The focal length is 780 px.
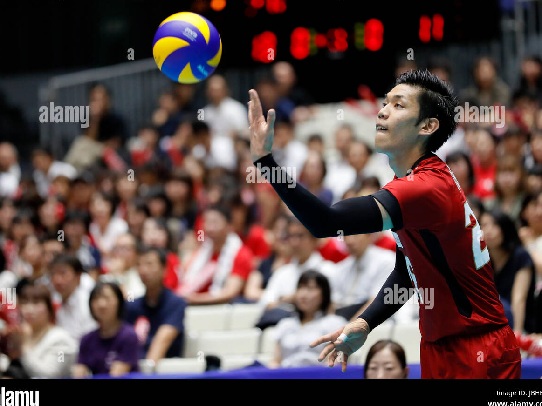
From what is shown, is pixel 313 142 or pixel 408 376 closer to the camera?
pixel 408 376

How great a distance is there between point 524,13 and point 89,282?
790 cm

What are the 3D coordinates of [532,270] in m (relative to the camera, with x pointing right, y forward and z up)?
(2.11, 6.30, -0.55)

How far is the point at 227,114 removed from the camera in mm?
12077

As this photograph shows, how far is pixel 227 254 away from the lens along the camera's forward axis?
8.67 metres

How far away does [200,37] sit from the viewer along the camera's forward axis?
4509mm

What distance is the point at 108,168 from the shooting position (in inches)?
479

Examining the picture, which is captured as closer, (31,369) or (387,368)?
(387,368)

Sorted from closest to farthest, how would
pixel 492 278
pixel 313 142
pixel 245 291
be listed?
pixel 492 278 < pixel 245 291 < pixel 313 142

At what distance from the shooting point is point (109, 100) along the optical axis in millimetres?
13012

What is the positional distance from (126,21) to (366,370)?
37.7 ft

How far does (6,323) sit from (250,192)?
3.69 metres

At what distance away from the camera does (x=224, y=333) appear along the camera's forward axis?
7060mm

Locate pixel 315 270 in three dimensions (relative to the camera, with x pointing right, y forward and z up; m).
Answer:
(0.37, 6.54, -0.56)

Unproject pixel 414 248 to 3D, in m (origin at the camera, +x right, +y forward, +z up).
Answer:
(0.66, 3.59, -0.21)

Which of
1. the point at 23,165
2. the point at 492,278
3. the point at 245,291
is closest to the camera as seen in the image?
the point at 492,278

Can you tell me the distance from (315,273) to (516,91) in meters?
5.20

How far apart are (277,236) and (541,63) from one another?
14.7 ft

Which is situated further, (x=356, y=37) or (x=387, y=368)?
(x=356, y=37)

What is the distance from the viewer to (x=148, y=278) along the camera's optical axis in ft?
24.0

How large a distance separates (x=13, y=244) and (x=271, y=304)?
4.26m

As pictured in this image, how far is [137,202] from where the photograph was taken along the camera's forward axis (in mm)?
9673

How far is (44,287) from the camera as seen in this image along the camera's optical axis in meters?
7.01
